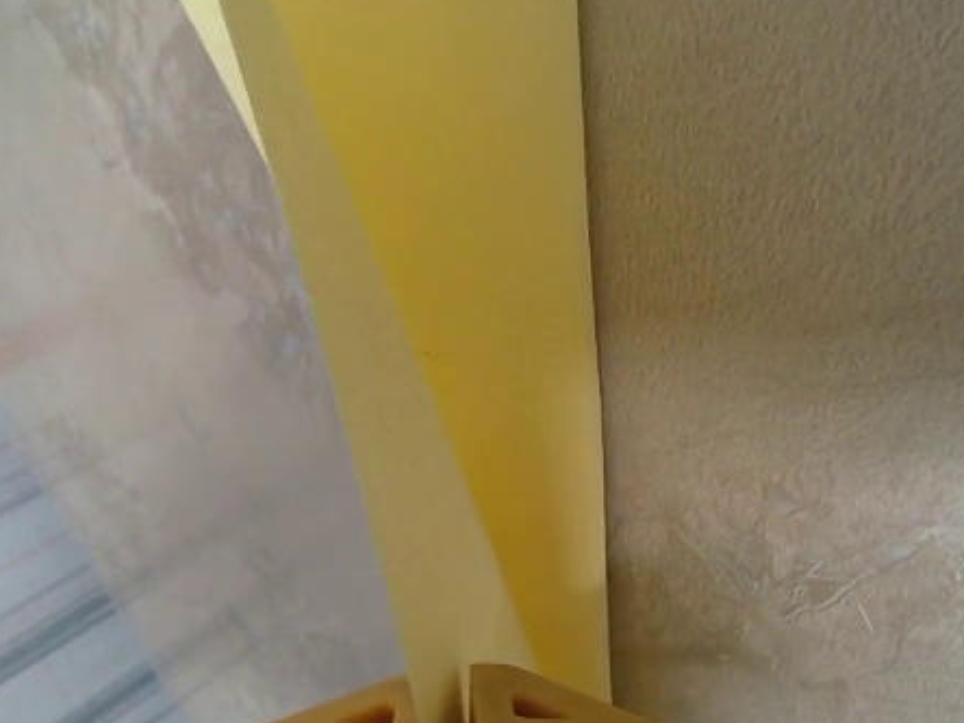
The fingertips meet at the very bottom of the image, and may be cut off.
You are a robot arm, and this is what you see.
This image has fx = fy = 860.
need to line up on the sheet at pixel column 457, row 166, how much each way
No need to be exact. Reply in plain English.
The planar move that aligns the end effector with the sheet at pixel column 457, row 166 is 0 centimeters left and 5 centimeters up.
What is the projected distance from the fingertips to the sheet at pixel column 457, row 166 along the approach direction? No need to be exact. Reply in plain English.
Along the tool axis, the sheet at pixel column 457, row 166 sits beyond the tool tip by 6 centimeters.
